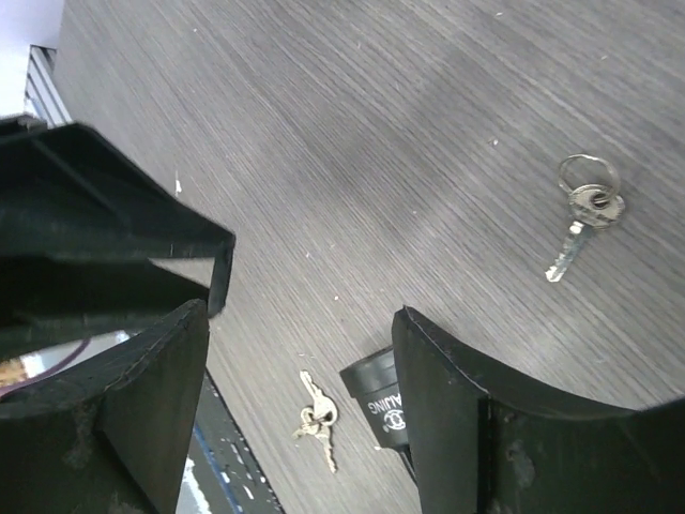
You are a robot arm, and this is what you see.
**does the surface at <140, 411> sit further than 40 millimeters away from the lens
(A) No (B) Yes**
B

**What distance is the surface at <477, 271> from the camera at?
(A) 129 millimeters (B) 399 millimeters (C) 227 millimeters**
C

**please estimate depth for the surface at <348, 50>
(A) 259 millimeters (B) 405 millimeters**
A

**The surface at <239, 313> is how far from the camera?
(A) 799 millimeters (B) 362 millimeters (C) 538 millimeters (D) 244 millimeters**
B

